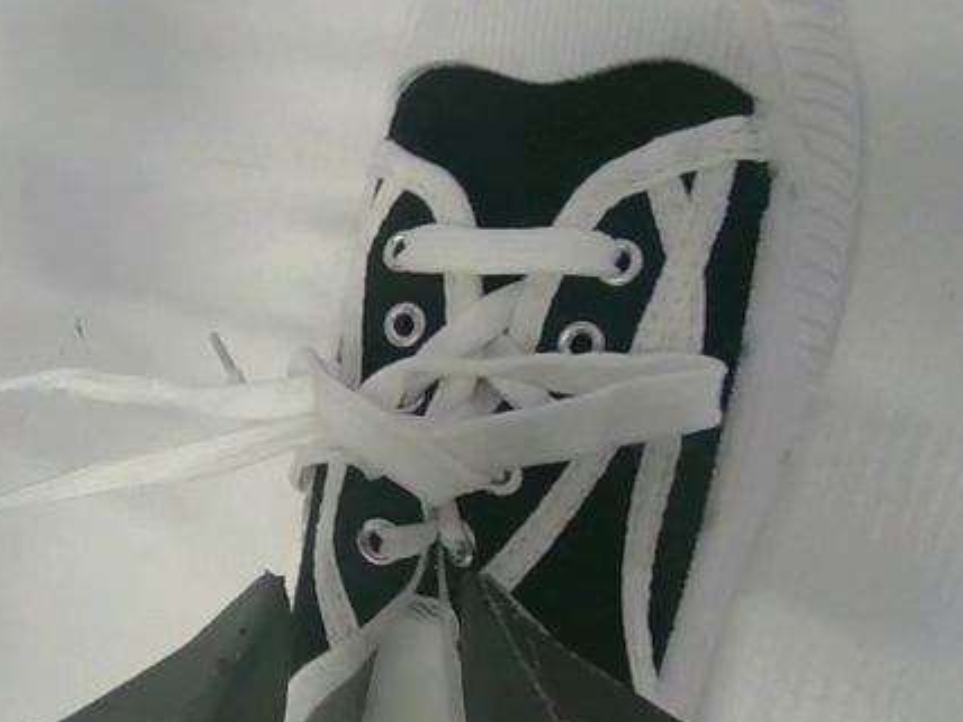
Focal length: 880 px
the shoe located at column 592, row 313 along-axis offset from the gripper tips: 4 cm
left or right from the gripper to the shoe located at column 592, row 313: right
